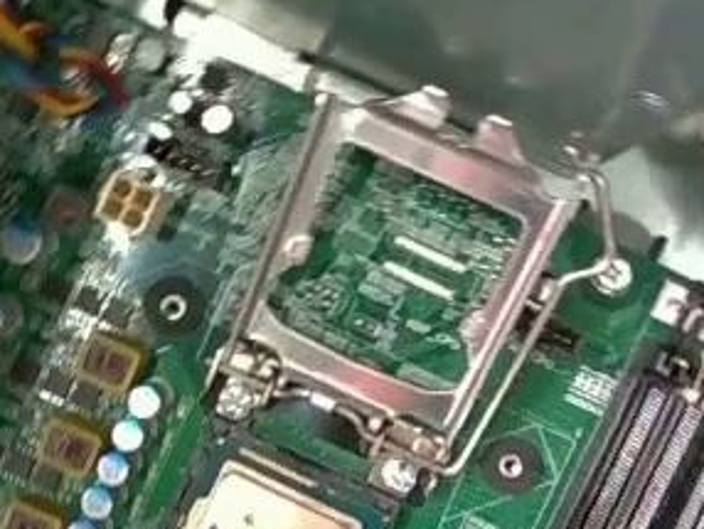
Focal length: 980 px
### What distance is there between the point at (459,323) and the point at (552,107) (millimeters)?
It comes to 56mm.

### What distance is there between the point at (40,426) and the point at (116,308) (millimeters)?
It comes to 29mm.

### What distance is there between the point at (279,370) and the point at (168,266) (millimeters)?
It comes to 31mm.

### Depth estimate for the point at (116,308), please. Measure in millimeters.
Looks like 196mm.

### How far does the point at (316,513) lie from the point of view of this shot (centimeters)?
It's about 18.8cm away.

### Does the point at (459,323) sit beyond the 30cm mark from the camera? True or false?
false

